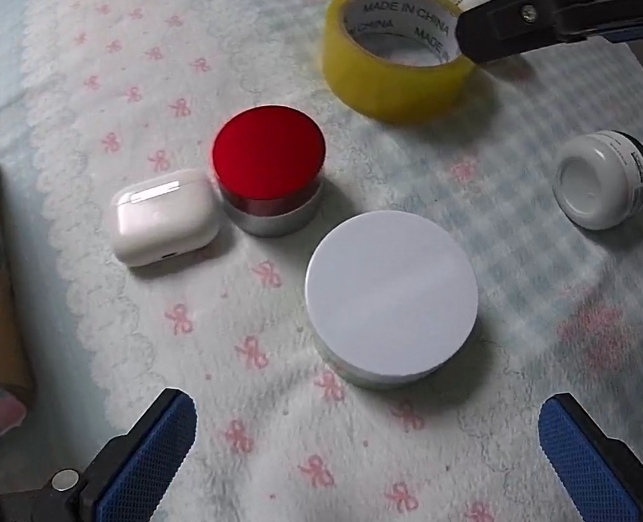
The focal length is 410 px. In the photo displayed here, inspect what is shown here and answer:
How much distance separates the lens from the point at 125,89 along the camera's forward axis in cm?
23.1

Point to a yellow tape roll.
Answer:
[396, 52]

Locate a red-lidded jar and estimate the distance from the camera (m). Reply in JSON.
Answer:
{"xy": [268, 168], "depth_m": 0.175}

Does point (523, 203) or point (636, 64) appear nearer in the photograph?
point (523, 203)

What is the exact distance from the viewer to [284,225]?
196 millimetres

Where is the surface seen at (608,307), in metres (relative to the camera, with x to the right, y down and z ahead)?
(0.158, 0.025, 0.185)

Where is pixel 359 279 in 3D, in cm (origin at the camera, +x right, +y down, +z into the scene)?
(1.4, 0.7, 15.6)

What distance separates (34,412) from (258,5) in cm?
30.0

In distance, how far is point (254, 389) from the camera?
0.574 feet

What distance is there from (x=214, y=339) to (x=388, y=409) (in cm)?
8.5

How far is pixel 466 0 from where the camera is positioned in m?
0.221

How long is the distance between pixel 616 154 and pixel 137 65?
300mm

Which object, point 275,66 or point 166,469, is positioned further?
point 275,66

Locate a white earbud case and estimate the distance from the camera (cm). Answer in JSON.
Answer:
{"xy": [165, 216], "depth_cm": 18.7}

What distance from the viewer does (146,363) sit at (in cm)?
17.7

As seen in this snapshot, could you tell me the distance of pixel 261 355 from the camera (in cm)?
18.1

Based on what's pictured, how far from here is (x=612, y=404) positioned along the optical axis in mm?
165

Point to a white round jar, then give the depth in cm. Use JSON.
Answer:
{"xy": [393, 298], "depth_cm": 15.3}

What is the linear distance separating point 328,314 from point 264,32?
0.685 feet

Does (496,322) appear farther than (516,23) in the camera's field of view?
Yes

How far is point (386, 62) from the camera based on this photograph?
197mm
